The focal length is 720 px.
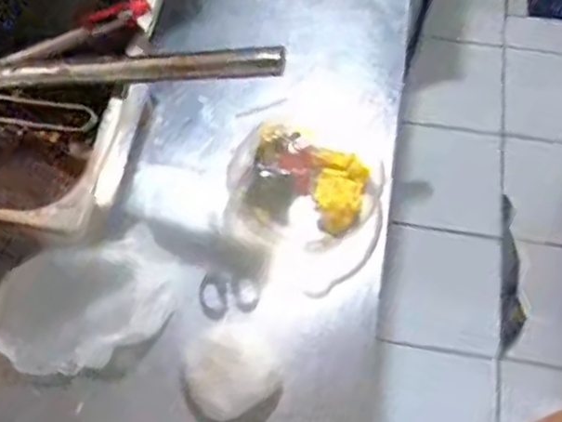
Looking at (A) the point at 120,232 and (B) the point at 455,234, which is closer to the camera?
(A) the point at 120,232

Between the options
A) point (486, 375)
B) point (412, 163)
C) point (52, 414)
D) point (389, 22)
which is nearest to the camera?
point (52, 414)

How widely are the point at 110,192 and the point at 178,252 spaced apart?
97 millimetres

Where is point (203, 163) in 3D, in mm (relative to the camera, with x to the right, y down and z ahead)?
(-91, -57, 845)

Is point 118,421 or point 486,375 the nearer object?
point 118,421

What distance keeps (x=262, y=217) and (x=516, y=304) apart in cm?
99.7

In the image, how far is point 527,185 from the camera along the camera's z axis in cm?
193.2

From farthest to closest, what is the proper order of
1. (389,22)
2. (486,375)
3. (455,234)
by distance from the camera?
(455,234), (486,375), (389,22)

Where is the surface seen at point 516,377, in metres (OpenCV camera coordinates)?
(0.513, 0.363, 1.587)

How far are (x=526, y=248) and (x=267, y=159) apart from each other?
1093 mm

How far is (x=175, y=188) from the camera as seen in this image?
864 mm

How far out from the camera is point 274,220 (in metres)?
0.793

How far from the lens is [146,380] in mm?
713

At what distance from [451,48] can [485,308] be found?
0.679 meters

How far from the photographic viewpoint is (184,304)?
0.728m

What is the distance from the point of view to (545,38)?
6.479ft

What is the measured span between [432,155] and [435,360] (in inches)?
23.51

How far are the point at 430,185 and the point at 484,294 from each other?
315mm

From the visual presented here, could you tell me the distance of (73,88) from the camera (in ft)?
2.317

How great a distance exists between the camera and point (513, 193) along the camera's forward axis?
1.942 meters

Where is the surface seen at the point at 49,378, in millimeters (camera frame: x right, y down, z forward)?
(-231, 168, 706)

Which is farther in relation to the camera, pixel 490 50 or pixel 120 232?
pixel 490 50

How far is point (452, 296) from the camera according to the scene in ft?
5.929
